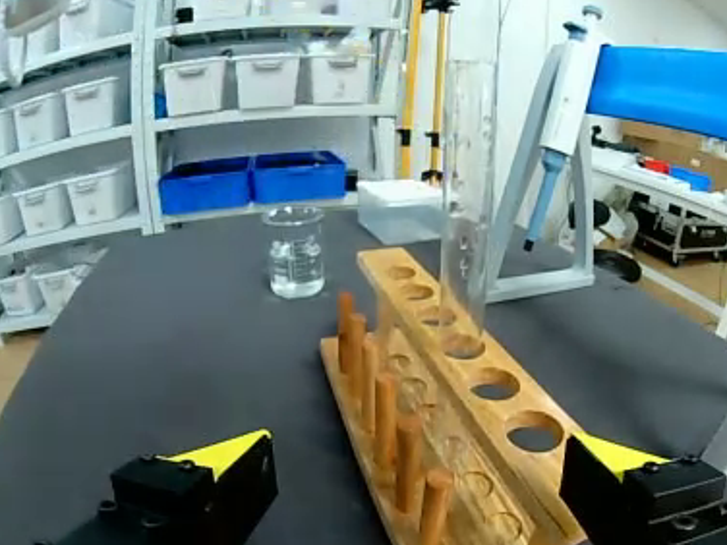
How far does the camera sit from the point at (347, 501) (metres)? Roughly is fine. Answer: about 0.20 m
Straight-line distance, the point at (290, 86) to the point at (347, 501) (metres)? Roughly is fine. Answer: about 1.68 m
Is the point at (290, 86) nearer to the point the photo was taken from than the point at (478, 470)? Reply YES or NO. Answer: NO
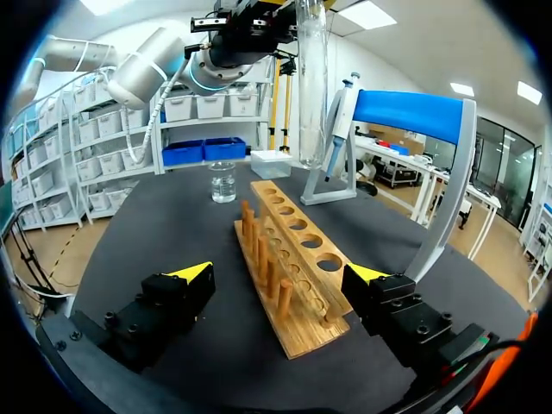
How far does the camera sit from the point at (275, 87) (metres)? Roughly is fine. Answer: about 1.52 m
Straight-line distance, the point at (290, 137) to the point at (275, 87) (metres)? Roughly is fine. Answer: about 0.99 m
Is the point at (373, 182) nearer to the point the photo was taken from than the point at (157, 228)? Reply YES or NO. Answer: NO
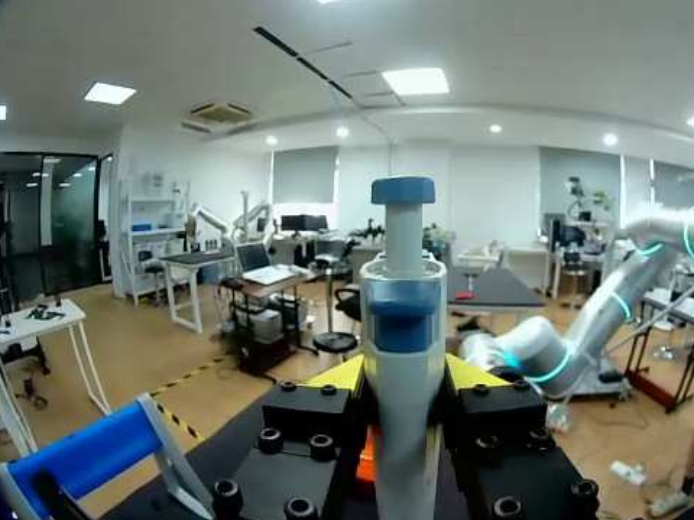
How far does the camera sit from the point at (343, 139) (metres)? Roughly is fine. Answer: about 5.07 m
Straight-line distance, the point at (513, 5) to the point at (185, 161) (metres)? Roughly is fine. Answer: about 5.15 m
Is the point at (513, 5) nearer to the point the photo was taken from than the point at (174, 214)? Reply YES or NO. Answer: YES
